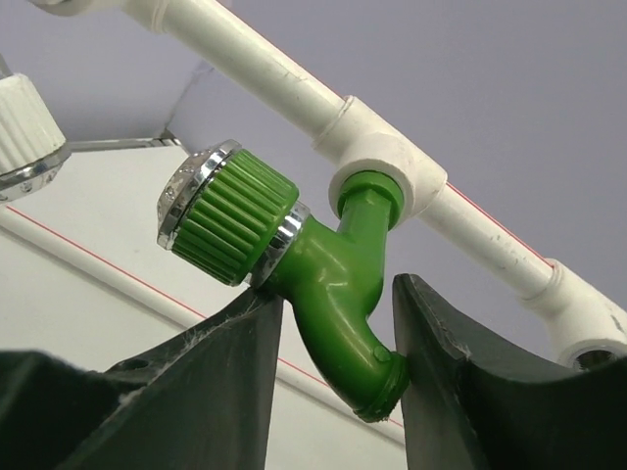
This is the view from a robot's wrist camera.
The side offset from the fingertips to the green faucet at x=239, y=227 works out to 2.6cm left.
